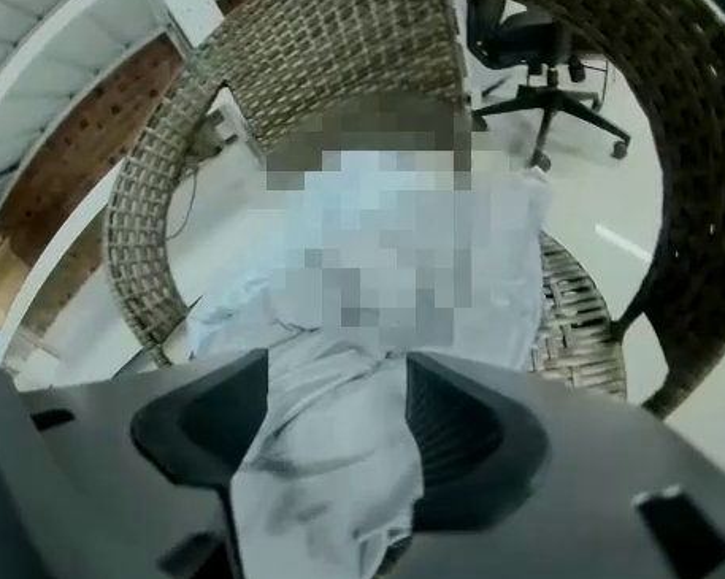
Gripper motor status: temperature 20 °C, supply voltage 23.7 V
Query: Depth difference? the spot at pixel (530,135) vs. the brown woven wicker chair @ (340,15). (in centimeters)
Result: 63.1 centimetres
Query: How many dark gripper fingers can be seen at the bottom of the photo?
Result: There are two dark gripper fingers.
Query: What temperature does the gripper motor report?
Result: The gripper motor reports a temperature of 20 °C.
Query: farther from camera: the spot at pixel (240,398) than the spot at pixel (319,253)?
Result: no
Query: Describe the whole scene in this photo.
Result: A gripper with dark fingers is holding or reaching around a pale, wrinkled fabric item that lies over a brown woven wicker chair. Part of the view in the middle is pixelated. A black office chair with wheels stands on the pale floor in the background.
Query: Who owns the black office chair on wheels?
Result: The photo can't tell.
